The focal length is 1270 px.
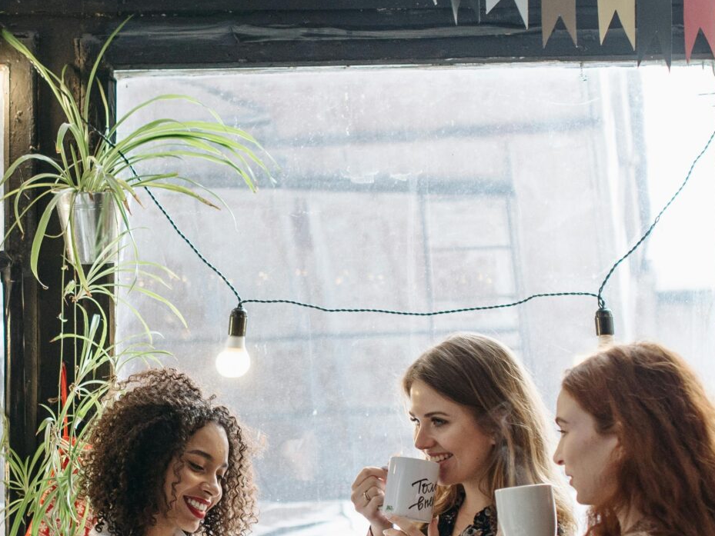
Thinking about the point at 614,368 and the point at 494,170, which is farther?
the point at 494,170

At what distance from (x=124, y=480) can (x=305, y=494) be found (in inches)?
34.1

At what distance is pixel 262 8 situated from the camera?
9.58 ft

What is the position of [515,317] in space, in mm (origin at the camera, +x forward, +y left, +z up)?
(3022, -349, -119)

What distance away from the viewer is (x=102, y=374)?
9.04 ft

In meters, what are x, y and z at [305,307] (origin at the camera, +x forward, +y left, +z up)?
(2.95, 0.12, -0.09)

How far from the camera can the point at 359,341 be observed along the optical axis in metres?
2.96

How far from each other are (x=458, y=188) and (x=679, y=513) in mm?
1383

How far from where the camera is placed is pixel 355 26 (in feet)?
9.71

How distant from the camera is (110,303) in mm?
2782

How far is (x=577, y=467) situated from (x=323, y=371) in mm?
1183

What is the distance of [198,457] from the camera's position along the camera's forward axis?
216 centimetres

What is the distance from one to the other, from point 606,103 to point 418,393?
123 cm

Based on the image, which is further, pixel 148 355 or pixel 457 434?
pixel 148 355

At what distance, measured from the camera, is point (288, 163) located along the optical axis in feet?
9.77

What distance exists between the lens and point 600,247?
3.05 meters

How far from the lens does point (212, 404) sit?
2247mm

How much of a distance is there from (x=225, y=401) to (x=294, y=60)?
788 mm

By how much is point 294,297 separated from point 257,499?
0.53m

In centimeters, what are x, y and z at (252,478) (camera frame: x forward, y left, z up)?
(238, 20, -40)
